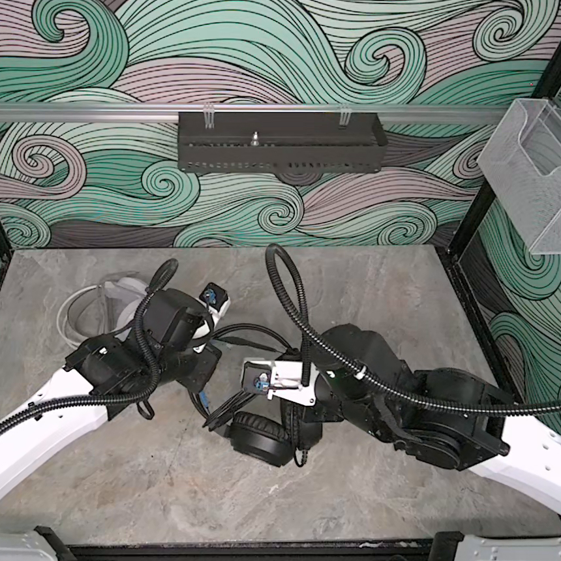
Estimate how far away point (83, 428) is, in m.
0.496
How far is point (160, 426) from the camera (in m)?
0.932
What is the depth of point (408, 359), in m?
1.042
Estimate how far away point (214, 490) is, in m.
0.852
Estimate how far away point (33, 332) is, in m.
1.086
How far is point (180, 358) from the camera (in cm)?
61.5
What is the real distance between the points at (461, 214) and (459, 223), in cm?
2.5
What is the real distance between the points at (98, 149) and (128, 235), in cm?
24.8
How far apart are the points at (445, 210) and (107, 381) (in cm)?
104.4
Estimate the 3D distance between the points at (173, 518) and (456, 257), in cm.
99.4
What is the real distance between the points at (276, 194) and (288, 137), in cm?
22.7
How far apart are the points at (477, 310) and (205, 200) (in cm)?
74.0
